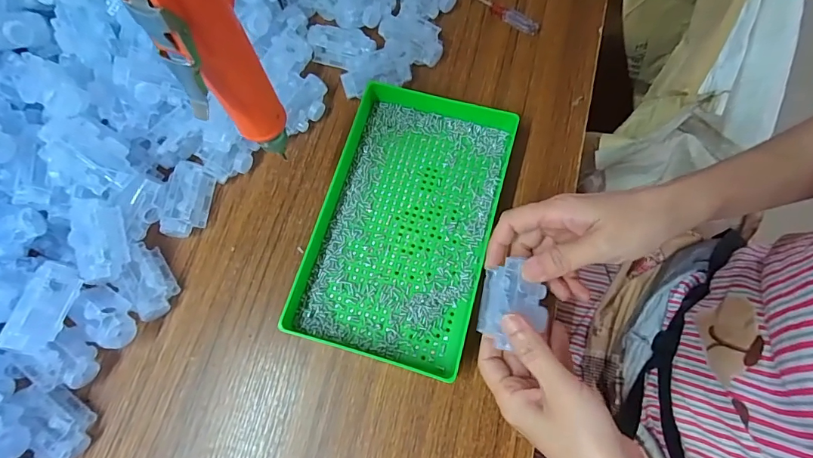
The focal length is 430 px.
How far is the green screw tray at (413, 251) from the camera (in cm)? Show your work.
Opposite edges: (444, 96), (364, 356)
Real span ~ 24.2 cm
Span in pixels = sqrt((444 - 364)**2 + (356 - 96)**2) = 272 px
Distance from the camera = focal length * real span / span in pixels = 430 * 24.2 / 272 = 38.3 cm
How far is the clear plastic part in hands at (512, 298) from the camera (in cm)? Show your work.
Opposite edges: (510, 257), (510, 350)
Real span ~ 7.0 cm
Span in pixels = 350 - 257 = 93 px
Distance from the camera = focal length * real span / span in pixels = 430 * 7.0 / 93 = 32.4 cm
